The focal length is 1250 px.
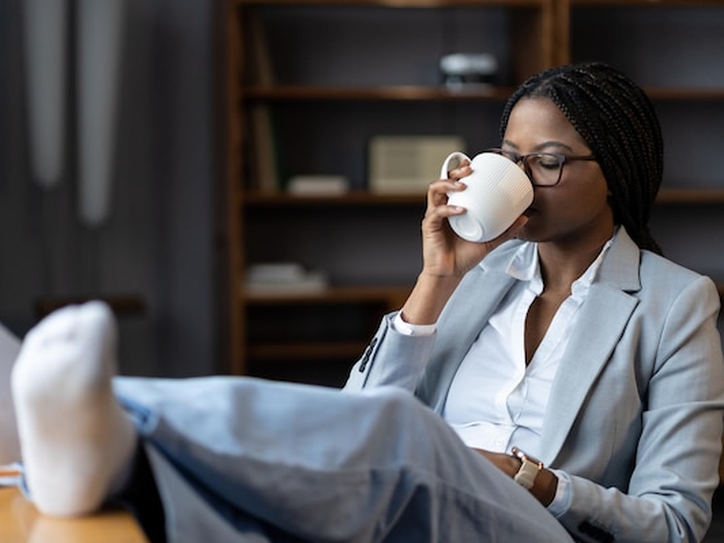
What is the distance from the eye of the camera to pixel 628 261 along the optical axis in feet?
5.71

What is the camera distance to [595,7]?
161 inches

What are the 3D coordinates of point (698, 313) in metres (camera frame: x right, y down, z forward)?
(0.44, 0.05, 1.64)

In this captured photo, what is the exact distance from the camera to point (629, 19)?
4.16m

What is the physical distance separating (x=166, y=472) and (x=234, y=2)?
2914mm

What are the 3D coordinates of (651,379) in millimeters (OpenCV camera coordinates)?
(378, 140, 1644)

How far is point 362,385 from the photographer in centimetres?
178

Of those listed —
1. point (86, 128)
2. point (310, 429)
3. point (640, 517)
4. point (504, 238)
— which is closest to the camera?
point (310, 429)

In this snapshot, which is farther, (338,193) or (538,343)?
(338,193)

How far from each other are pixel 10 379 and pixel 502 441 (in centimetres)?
83

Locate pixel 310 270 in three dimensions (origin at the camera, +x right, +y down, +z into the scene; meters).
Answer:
(-0.17, 0.00, 4.13)

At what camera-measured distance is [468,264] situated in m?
1.83

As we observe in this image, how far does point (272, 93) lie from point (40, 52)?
27.5 inches

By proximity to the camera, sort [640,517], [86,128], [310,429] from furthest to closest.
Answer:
[86,128]
[640,517]
[310,429]

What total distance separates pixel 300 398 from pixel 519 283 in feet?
2.68

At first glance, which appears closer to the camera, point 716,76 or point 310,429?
point 310,429

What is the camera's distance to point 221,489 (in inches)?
42.3

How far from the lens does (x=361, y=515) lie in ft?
3.85

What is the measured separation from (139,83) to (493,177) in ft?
8.29

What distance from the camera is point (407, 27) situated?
410cm

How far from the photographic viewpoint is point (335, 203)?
397 centimetres

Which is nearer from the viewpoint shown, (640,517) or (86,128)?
(640,517)

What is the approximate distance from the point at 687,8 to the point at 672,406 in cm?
288
